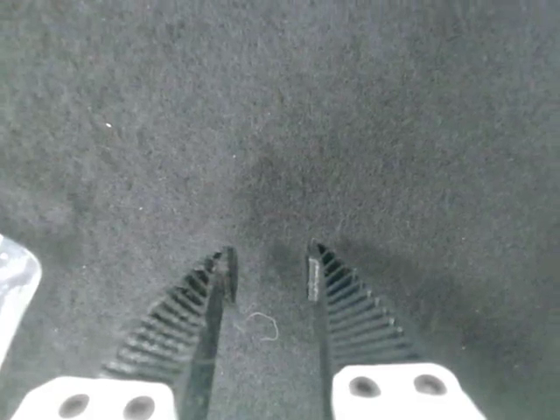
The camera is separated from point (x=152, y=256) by 0.14 m.
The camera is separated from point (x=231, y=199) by 0.14 m.
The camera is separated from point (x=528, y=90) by 0.13 m.
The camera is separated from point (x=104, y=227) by 0.14 m.
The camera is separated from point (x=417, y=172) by 0.14 m.
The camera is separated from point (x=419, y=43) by 0.13 m.
